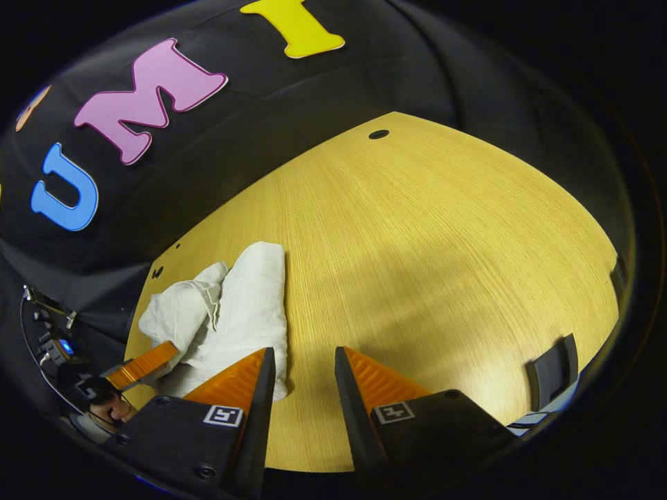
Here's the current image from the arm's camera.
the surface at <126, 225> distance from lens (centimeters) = 51
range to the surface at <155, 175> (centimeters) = 45
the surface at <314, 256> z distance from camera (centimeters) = 32
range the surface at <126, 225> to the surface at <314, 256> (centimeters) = 70
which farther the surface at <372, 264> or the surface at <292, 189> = surface at <292, 189>
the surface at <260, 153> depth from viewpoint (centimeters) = 55
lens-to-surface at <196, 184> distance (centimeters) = 54
